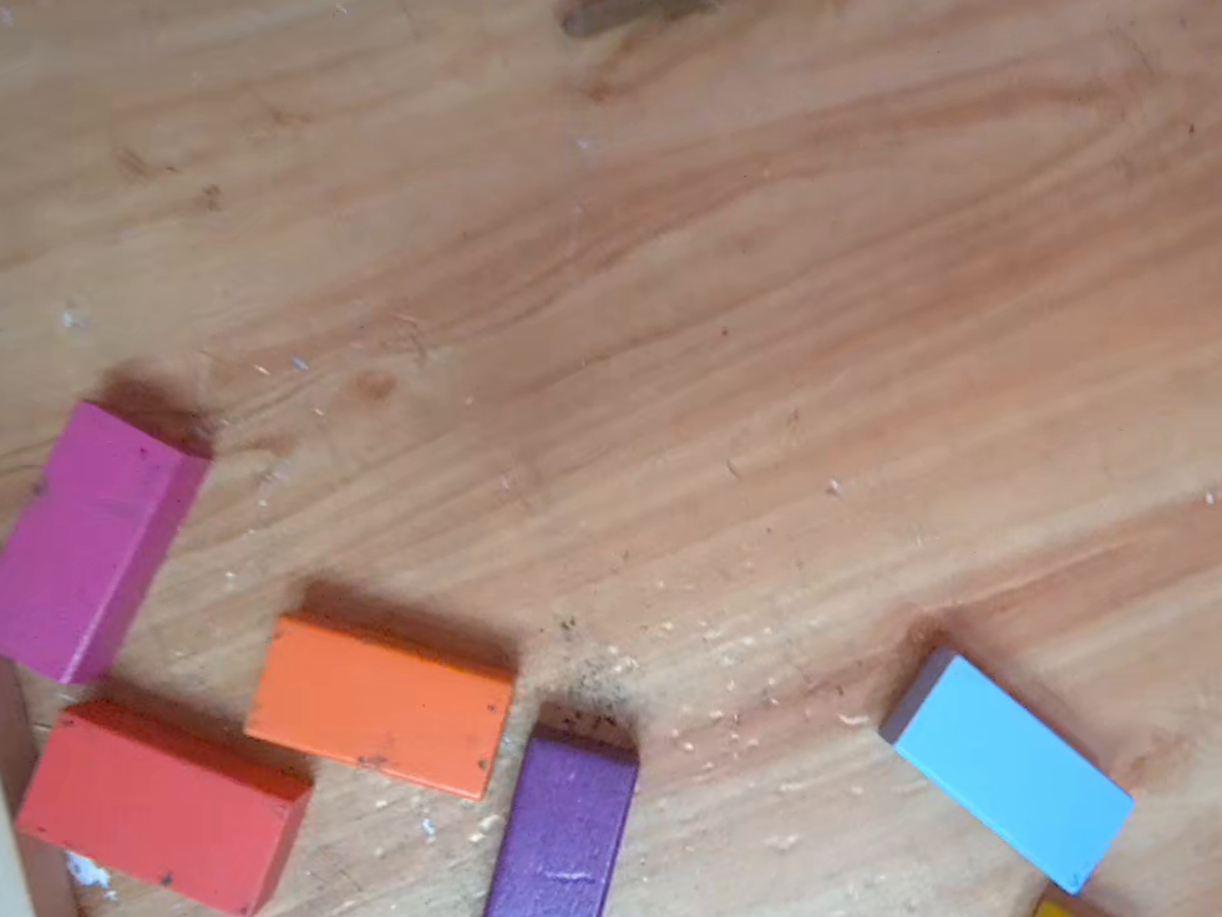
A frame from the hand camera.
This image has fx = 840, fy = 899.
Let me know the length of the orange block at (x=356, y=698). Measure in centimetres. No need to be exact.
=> about 6cm
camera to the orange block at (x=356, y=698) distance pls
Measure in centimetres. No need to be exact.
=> about 21cm
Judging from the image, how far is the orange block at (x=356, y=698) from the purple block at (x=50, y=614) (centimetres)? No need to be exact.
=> about 8cm
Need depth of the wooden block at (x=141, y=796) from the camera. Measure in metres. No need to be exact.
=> about 0.21m
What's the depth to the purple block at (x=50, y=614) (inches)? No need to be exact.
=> about 8in
